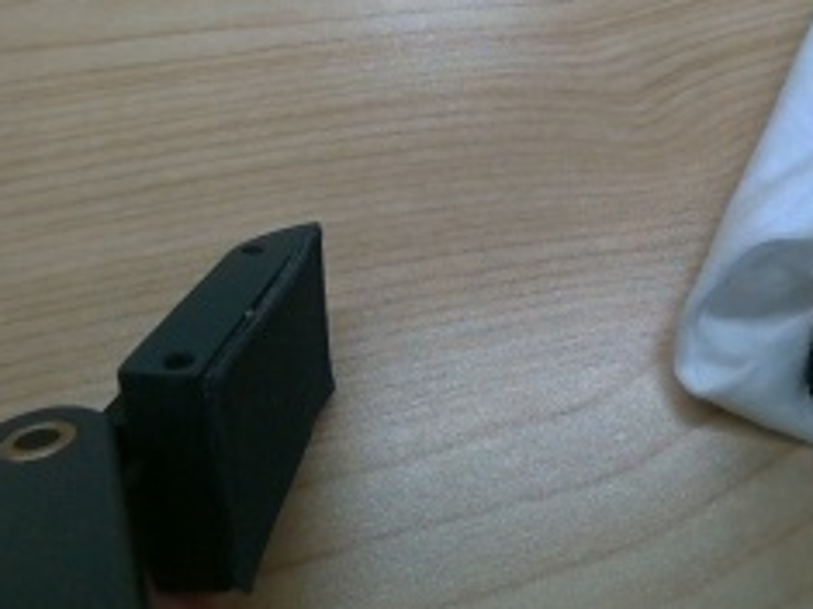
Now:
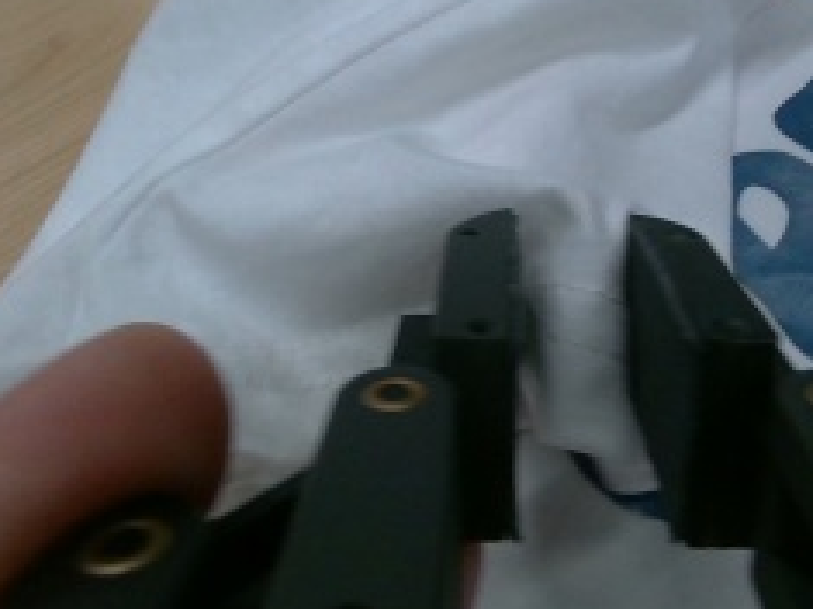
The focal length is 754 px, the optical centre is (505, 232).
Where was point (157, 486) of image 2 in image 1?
on the gripper
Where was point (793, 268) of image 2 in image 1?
out of view
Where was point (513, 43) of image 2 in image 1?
out of view
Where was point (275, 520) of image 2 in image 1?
on the gripper
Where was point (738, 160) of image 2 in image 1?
out of view
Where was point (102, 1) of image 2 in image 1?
out of view
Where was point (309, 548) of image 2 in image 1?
on the gripper
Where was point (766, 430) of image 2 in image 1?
on the gripper
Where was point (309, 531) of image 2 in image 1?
on the gripper
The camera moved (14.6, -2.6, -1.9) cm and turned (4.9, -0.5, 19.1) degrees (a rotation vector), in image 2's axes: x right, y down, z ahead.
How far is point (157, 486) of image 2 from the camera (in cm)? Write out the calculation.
Same point in image 1: it moves with the camera, so can't triangulate
Depth by eye ≈ 6.3 cm
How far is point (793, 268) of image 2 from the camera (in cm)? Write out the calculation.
Same point in image 1: out of view, so can't triangulate
Depth by eye ≈ 10.5 cm
